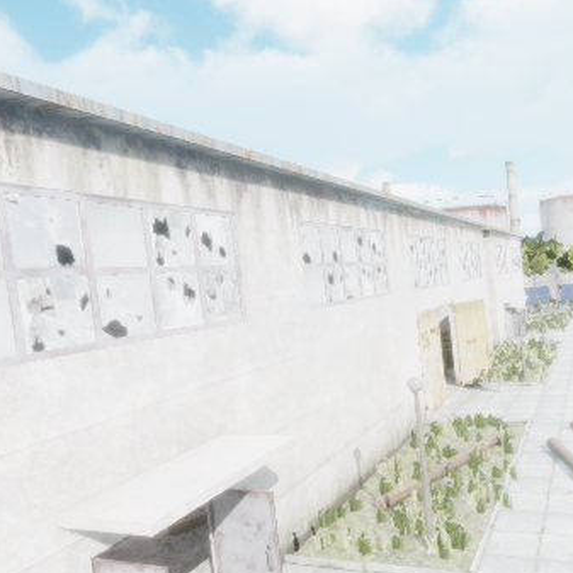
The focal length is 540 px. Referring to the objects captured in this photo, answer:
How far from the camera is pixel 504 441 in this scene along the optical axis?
15.0m

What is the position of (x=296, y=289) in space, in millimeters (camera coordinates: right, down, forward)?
(298, 100, 12363)

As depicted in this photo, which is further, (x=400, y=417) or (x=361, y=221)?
(x=400, y=417)

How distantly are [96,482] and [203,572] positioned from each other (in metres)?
4.65

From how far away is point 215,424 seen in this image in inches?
376

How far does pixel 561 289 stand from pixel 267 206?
61.0 m

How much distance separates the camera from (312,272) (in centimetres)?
3850

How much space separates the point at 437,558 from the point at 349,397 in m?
4.97

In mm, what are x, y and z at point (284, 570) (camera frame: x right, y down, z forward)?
(8, 5560, 10519)

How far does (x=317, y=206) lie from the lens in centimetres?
1364

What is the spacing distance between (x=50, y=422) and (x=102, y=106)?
13.4 ft

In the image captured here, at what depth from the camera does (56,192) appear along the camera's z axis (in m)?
7.60

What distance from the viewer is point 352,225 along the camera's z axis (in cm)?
1541

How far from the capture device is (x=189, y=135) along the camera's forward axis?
9.19 metres

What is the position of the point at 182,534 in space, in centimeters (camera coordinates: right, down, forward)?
(-230, 574, 1282)

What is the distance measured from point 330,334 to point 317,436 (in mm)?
2548

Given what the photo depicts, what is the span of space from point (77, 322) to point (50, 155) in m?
20.8

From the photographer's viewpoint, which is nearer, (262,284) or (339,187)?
(262,284)

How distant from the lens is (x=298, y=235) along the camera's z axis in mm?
12691

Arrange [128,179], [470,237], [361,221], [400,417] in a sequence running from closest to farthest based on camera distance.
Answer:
[128,179], [361,221], [400,417], [470,237]

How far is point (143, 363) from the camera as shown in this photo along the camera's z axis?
8383 millimetres

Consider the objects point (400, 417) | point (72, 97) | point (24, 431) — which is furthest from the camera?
point (400, 417)

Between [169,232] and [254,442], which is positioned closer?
[254,442]
